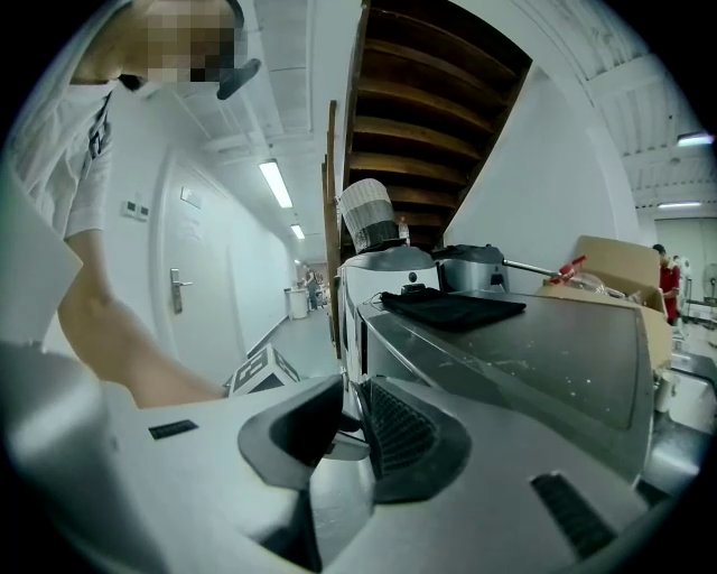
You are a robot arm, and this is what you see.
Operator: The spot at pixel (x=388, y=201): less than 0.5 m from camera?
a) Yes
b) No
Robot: b) No
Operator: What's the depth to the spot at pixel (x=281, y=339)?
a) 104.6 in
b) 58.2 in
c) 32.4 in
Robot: a) 104.6 in
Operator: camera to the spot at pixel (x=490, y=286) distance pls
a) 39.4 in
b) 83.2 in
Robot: a) 39.4 in
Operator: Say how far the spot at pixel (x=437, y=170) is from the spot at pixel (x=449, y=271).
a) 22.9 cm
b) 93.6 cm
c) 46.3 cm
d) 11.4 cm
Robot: b) 93.6 cm
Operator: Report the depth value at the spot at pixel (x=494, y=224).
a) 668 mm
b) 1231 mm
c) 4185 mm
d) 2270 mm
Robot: b) 1231 mm
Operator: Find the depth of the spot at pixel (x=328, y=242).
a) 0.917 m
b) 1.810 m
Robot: b) 1.810 m
